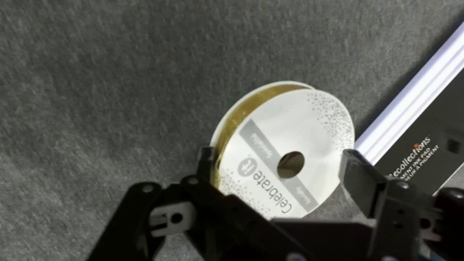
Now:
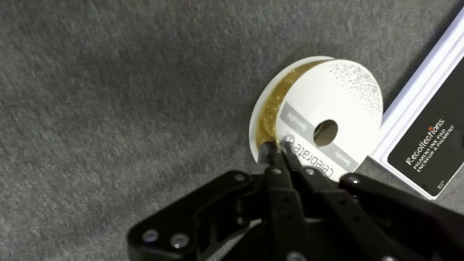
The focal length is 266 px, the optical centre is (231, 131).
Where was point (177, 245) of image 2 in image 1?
on the gripper
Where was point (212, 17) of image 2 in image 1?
[192, 20]
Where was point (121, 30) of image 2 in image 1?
[81, 31]
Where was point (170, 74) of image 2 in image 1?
[141, 82]
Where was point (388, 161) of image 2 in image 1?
hidden
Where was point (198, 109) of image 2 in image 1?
[172, 121]
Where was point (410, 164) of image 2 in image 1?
hidden
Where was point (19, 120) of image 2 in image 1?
out of view
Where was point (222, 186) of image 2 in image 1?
on the gripper
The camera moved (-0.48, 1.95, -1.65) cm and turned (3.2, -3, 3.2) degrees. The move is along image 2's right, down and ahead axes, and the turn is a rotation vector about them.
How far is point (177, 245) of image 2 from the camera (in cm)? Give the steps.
In image 1: it moves with the camera, so can't triangulate
Depth by eye ≈ 8.5 cm
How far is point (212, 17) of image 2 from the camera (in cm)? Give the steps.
In image 1: (192, 20)
Lens distortion: small
With the camera's turn undone = (192, 20) rotated by (-3.2, 3, -3.2) degrees = (201, 40)
Disparity in y = 40 - 17 = 23 px
Pixels from centre = 40 - 131 = -91 px
Depth = (focal length × move down - pixels from centre × move ahead) / disparity = (266 × 1.95 - (-91) × (-1.65)) / 23 = (518.7 - 150.15) / 23 = 368.55 / 23 = 16.0 cm
